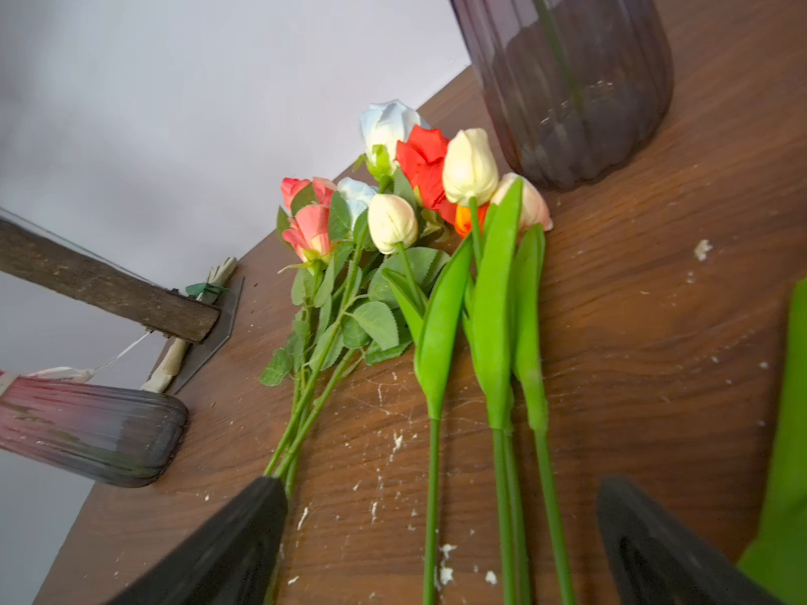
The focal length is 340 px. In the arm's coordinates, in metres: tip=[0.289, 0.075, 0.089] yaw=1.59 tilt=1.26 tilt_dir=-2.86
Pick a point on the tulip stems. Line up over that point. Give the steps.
Tulip stems: at (503, 498)
Where the gripper would land: (554, 539)
Offset right in the picture ≈ -0.014 m
Offset up in the picture ≈ 0.013 m
Picture right, in the arm's axes = (cos(yaw), sin(yaw)) = (cos(1.59), sin(1.59)) = (-0.019, 1.000)
Picture up, in the arm's axes = (-sin(yaw), cos(yaw)) = (-1.000, -0.019)
Move = offset right × picture right + offset up × picture up = -0.014 × (-0.019, 1.000) + 0.013 × (-1.000, -0.019) = (-0.013, -0.014) m
New position = tip + move = (0.289, 0.075) + (-0.013, -0.014) = (0.276, 0.061) m
Distance to move = √((-0.013)² + (-0.014)²) = 0.019 m
Already lined up (within 0.02 m)? 0.019 < 0.02, so yes
